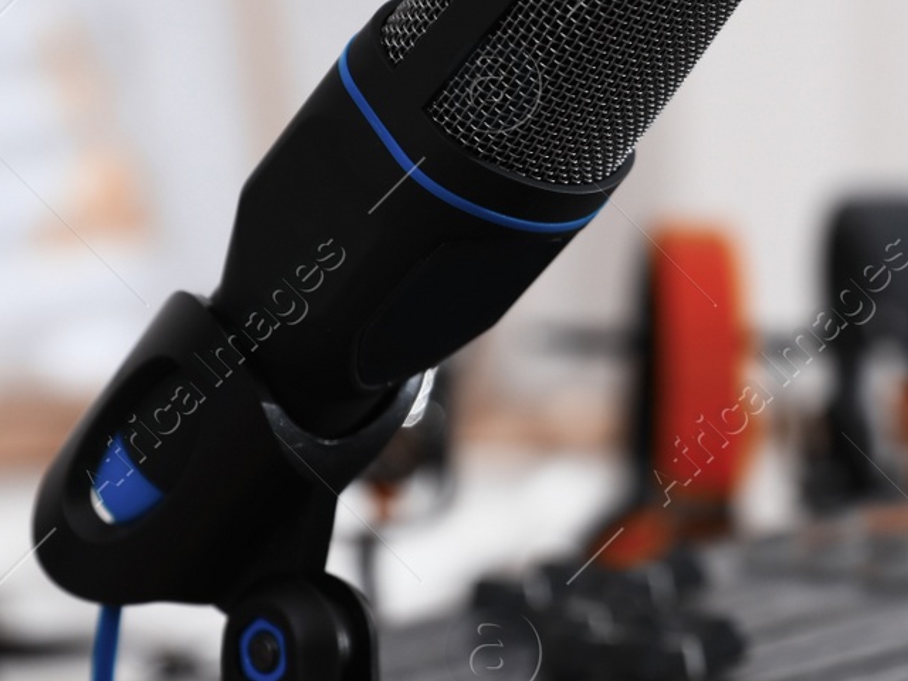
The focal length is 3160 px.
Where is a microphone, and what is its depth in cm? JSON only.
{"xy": [403, 210], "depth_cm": 54.0}
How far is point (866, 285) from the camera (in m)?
1.283
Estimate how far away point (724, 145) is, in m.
1.925
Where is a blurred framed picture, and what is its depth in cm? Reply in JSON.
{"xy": [47, 112], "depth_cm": 154.8}
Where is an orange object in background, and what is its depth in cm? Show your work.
Pixel: (687, 396)
Opposite edges: (664, 551), (705, 229)
Span in pixels = √((705 - 664)² + (551 - 229)²) = 325 px
Physical span ≈ 12.1 cm
Distance = focal length × physical span / span in pixels = 3160 × 12.1 / 325 = 117.6 cm
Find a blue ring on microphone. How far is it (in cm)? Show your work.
Pixel: (433, 183)
Opposite edges: (338, 71), (576, 230)
Span in pixels = √((576 - 338)² + (230 - 71)²) = 286 px
Physical span ≈ 4.9 cm
Distance = focal length × physical span / span in pixels = 3160 × 4.9 / 286 = 54.1 cm
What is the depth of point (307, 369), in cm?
55.6
